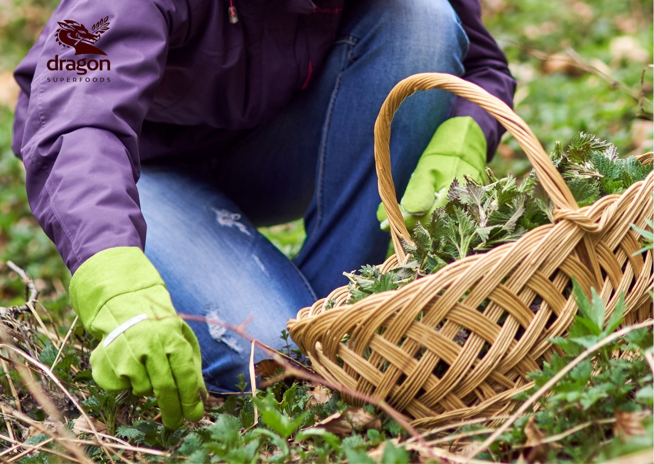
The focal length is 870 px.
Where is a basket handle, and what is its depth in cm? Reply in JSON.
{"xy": [486, 104], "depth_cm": 101.0}
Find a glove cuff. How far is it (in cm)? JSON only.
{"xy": [110, 279], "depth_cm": 101.7}
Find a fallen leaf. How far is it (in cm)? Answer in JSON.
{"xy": [349, 421], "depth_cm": 99.0}
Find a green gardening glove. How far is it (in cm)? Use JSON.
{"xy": [138, 333], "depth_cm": 100.1}
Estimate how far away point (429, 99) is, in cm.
148.1
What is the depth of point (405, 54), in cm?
146.9
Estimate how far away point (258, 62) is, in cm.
138.2
